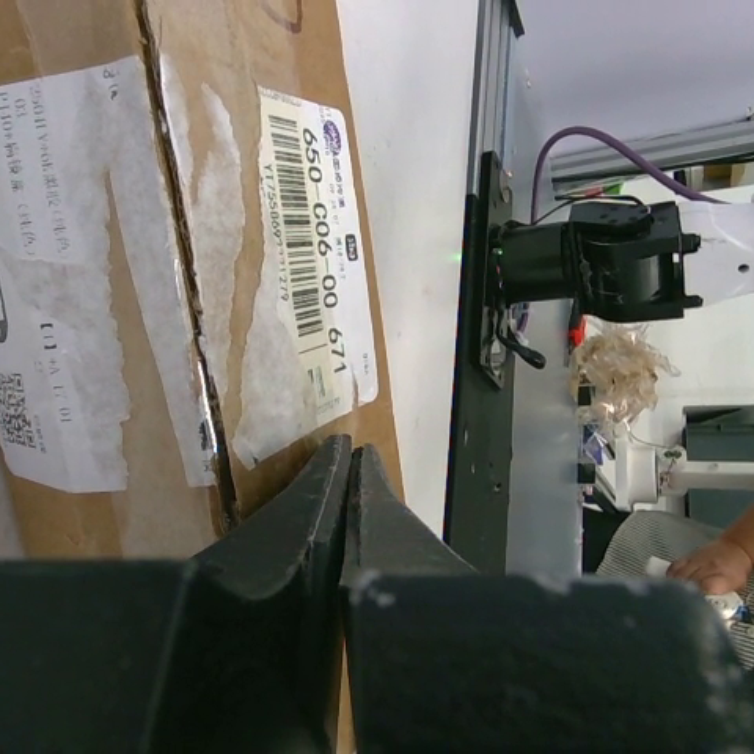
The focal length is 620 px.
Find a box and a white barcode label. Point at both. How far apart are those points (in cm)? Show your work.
Box: at (142, 164), depth ≈ 10.4 cm
White barcode label: at (308, 195), depth ≈ 14.0 cm
Difference in the image plane ≈ 2.5 cm
Depth difference = 14.0 - 10.4 = 3.6 cm
Straight-line distance = √(difference in the image plane² + depth difference²) = √(2.5² + 3.6²) = 4.4 cm
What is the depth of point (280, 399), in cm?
12.8
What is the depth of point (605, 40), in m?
0.648
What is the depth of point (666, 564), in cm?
87.2
